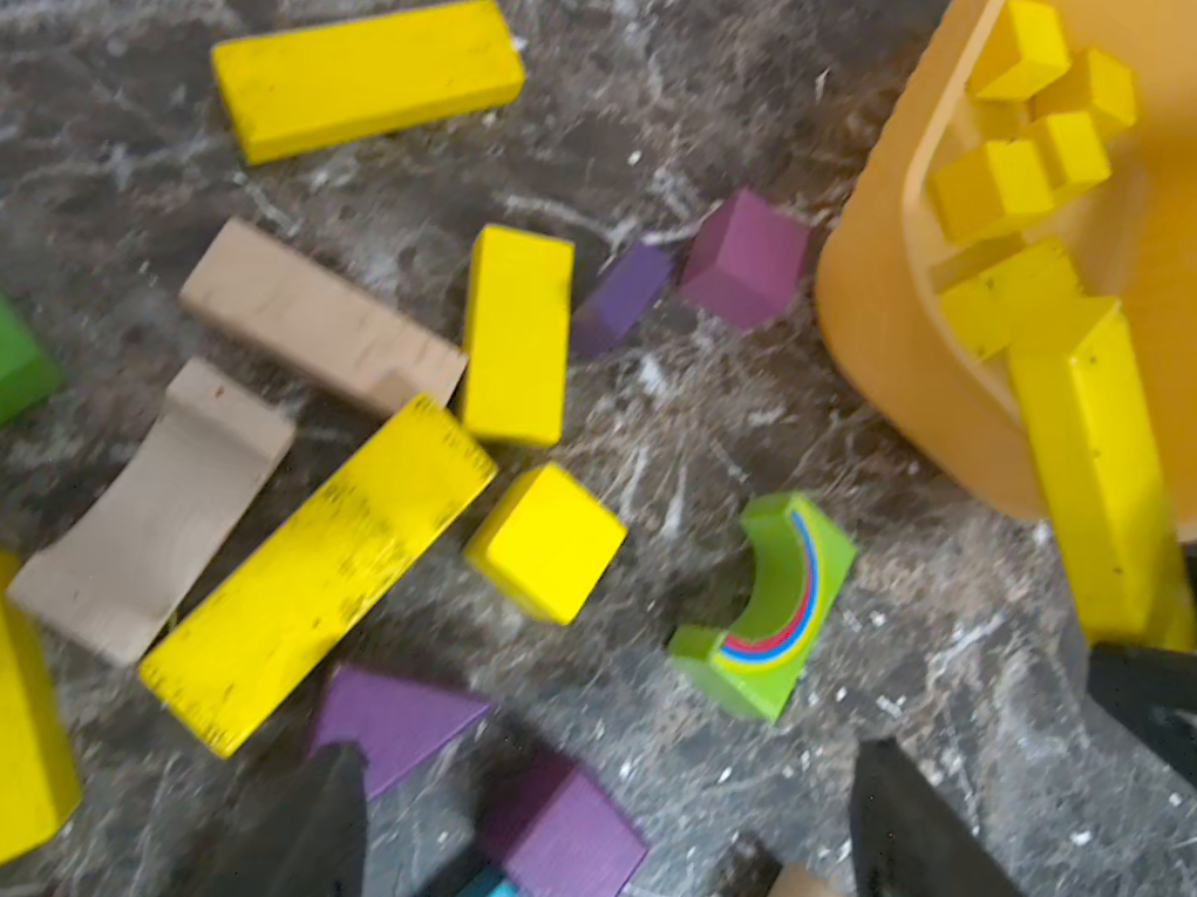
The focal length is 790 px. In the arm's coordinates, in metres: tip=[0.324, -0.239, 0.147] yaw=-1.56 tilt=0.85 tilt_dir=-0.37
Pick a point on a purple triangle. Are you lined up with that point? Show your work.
Purple triangle: pixel (400, 718)
Going straight down, the gripper lands at: (428, 692)
Offset right in the image ≈ -0.007 m
Offset up in the image ≈ -0.006 m
Image right, in the arm's axes = (cos(yaw), sin(yaw)) = (cos(-1.56), sin(-1.56)) = (0.011, -1.000)
Image up, in the arm's axes = (-sin(yaw), cos(yaw)) = (1.000, 0.011)
Move = offset right × image right + offset up × image up = -0.007 × (0.011, -1.000) + (-0.006) × (1.000, 0.011) = (-0.006, 0.007) m
Goal = tip + move = (0.324, -0.239) + (-0.006, 0.007) = (0.318, -0.232) m
Length of the move = √((-0.006)² + 0.007²) = 0.009 m
Lined up (within 0.02 m)? 0.009 < 0.02, so yes
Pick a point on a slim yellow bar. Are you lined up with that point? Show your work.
Slim yellow bar: pixel (229, 665)
Going straight down, the gripper lands at: (428, 692)
Offset right in the image ≈ -0.046 m
Offset up in the image ≈ 0.005 m
Image right, in the arm's axes = (cos(yaw), sin(yaw)) = (cos(-1.56), sin(-1.56)) = (0.011, -1.000)
Image up, in the arm's axes = (-sin(yaw), cos(yaw)) = (1.000, 0.011)
Move = offset right × image right + offset up × image up = -0.046 × (0.011, -1.000) + 0.005 × (1.000, 0.011) = (0.004, 0.046) m
Goal = tip + move = (0.324, -0.239) + (0.004, 0.046) = (0.328, -0.193) m
Length of the move = √(0.004² + 0.046²) = 0.046 m
Lined up (within 0.02 m)? 0.046 ≥ 0.02, so no
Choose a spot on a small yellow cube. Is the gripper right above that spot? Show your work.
Small yellow cube: pixel (549, 537)
Going straight down, the gripper lands at: (428, 692)
Offset right in the image ≈ 0.029 m
Offset up in the image ≈ 0.035 m
Image right, in the arm's axes = (cos(yaw), sin(yaw)) = (cos(-1.56), sin(-1.56)) = (0.011, -1.000)
Image up, in the arm's axes = (-sin(yaw), cos(yaw)) = (1.000, 0.011)
Move = offset right × image right + offset up × image up = 0.029 × (0.011, -1.000) + 0.035 × (1.000, 0.011) = (0.035, -0.029) m
Goal = tip + move = (0.324, -0.239) + (0.035, -0.029) = (0.359, -0.268) m
Length of the move = √(0.035² + (-0.029)²) = 0.045 m
Lined up (within 0.02 m)? 0.045 ≥ 0.02, so no
